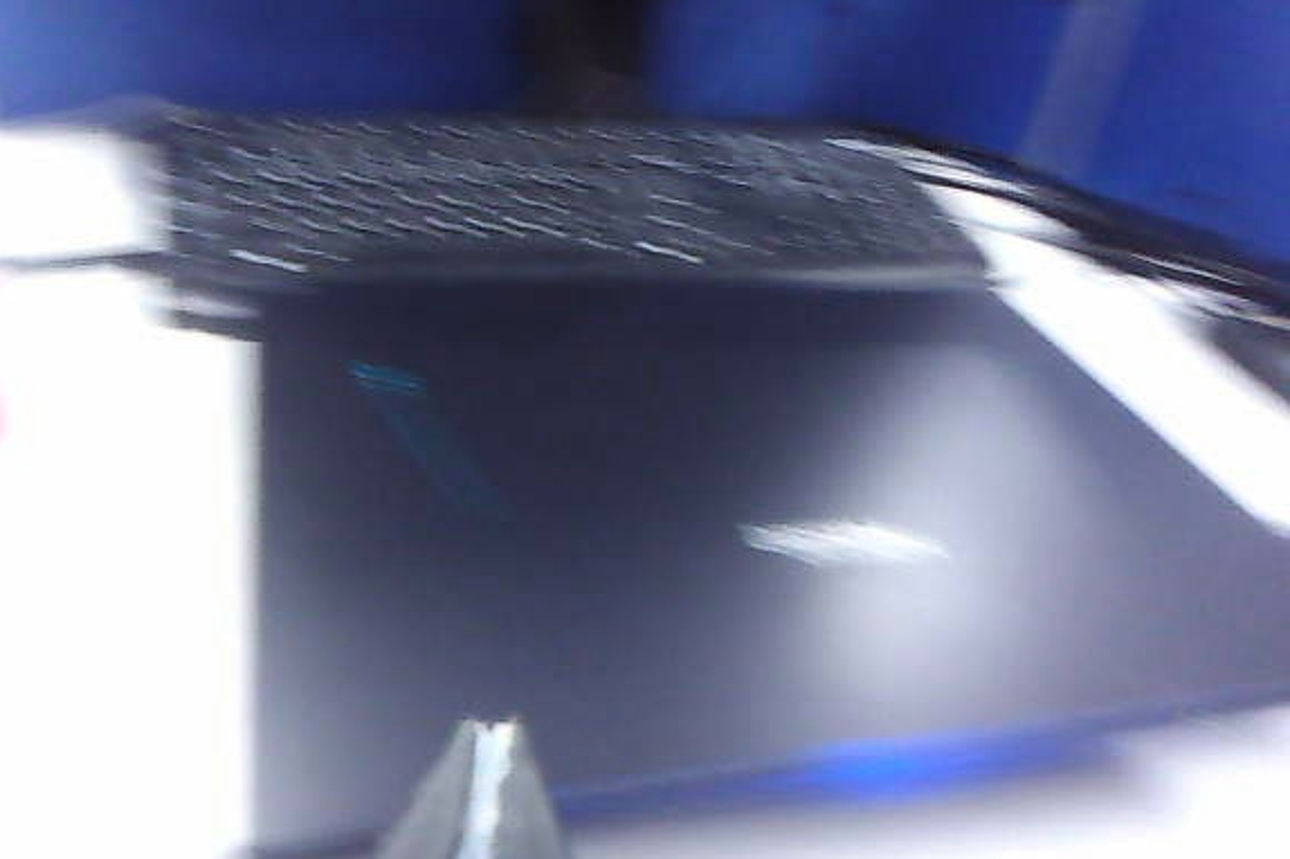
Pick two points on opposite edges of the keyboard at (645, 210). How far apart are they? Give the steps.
Physical size ≈ 41.4 cm
Opposite edges: (161, 197), (947, 219)
Size in pixels = √((947 - 161)² + (219 - 197)²) = 786 px
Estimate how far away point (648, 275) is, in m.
0.47
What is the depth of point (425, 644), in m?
0.26
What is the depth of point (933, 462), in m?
0.36
